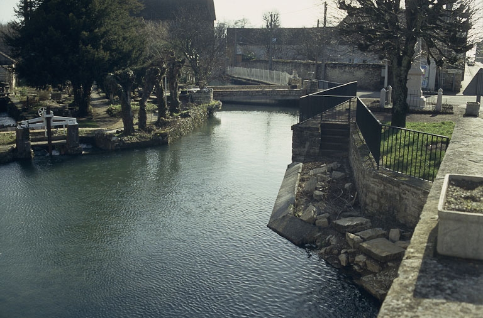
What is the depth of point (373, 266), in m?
9.820
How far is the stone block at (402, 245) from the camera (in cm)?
1009.4
